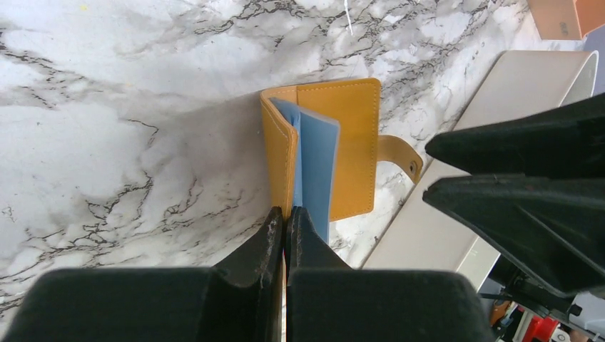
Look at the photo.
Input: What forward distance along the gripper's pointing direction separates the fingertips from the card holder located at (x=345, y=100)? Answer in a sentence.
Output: That'd be 8.5 centimeters.
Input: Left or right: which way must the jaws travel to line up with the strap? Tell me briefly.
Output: My answer: right.
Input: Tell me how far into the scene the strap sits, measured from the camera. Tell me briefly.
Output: About 22.7 centimeters.
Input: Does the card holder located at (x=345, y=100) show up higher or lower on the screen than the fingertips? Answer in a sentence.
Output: In the image, the card holder located at (x=345, y=100) appears higher than the fingertips.
